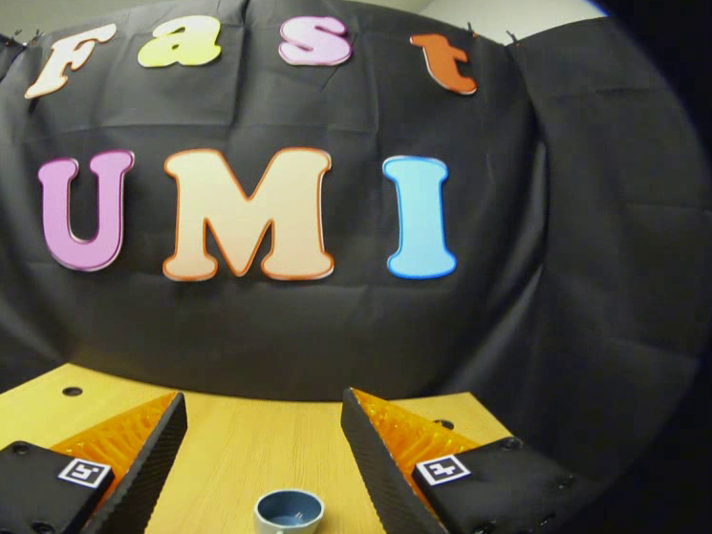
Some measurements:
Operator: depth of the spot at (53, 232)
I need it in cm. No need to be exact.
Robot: 42 centimeters
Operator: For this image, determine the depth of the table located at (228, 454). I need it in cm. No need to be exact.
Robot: 40 centimeters
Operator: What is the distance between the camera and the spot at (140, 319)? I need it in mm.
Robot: 556 millimeters
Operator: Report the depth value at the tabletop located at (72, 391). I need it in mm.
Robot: 428 millimeters
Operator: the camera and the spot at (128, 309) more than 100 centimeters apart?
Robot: no
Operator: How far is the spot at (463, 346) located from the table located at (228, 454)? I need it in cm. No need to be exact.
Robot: 60 centimeters
